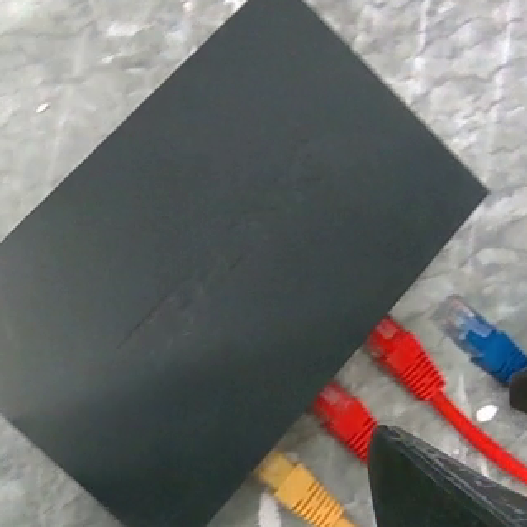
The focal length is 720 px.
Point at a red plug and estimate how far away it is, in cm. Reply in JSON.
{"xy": [392, 347], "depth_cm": 23.2}
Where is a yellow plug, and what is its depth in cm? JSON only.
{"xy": [294, 488], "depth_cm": 22.2}
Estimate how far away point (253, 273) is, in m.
0.21
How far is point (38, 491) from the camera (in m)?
0.22
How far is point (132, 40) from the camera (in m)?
0.24
